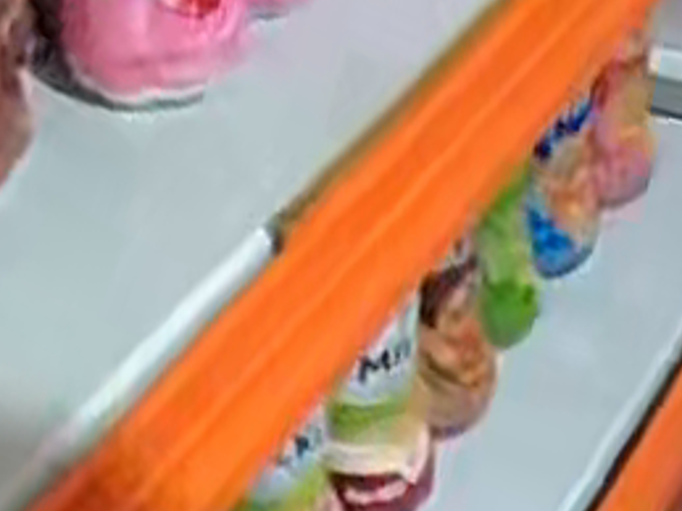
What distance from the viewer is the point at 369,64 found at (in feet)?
1.78

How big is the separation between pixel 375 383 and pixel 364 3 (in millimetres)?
159

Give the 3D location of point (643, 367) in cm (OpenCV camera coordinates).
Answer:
(13.6, 5.0, 76.3)

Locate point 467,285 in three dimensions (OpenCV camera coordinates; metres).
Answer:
(0.052, 0.012, 0.690)

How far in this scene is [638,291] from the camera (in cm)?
79.4

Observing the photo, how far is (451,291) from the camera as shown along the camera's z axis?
2.248 feet

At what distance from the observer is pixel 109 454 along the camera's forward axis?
1.219ft

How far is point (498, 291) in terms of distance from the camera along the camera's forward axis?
724 mm

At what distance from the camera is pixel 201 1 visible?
0.46 m

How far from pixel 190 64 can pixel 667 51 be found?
1.781 feet

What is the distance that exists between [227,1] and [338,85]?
0.09 meters

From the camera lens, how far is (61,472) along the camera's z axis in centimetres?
36.6

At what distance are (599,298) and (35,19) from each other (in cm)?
36.9

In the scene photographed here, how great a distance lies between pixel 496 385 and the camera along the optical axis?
728 millimetres

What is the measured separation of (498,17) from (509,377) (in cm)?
32.6

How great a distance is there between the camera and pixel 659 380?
76.4 cm

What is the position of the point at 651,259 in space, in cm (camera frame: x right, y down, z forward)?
(14.9, 0.2, 80.7)
